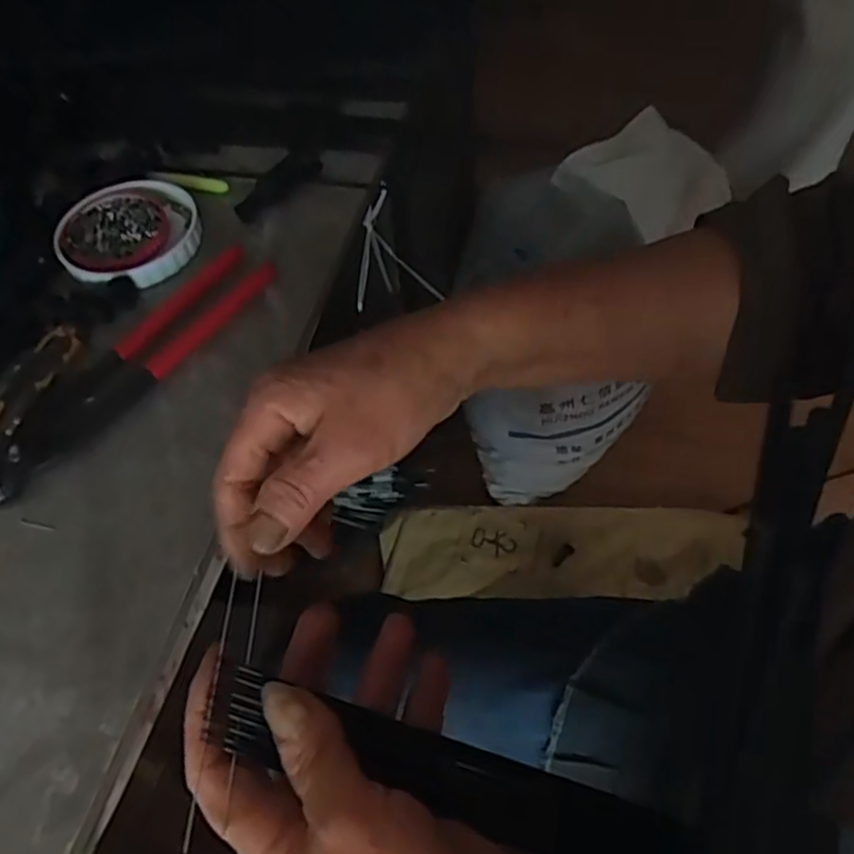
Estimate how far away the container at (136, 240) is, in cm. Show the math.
Opposite edges: (53, 235), (201, 235)
True size ≈ 9.8 cm
Size in pixels = 201 − 53 = 148 px
Focal length ≈ 730 px
Depth = focal length × true size / size in pixels = 730 × 9.8 / 148 = 48.3 cm
